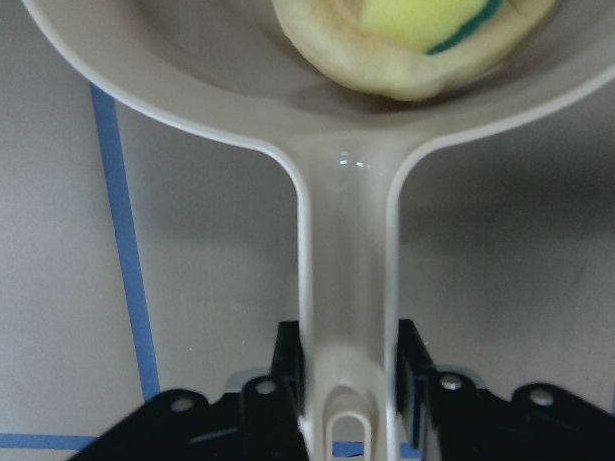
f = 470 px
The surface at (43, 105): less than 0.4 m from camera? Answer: Yes.
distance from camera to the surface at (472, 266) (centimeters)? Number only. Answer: 21.2
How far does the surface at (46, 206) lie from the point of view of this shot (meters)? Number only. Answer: 0.216
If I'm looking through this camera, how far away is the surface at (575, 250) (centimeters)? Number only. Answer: 20.7
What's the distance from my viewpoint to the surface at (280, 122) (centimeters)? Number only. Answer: 17.3
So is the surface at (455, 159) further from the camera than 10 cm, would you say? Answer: Yes.
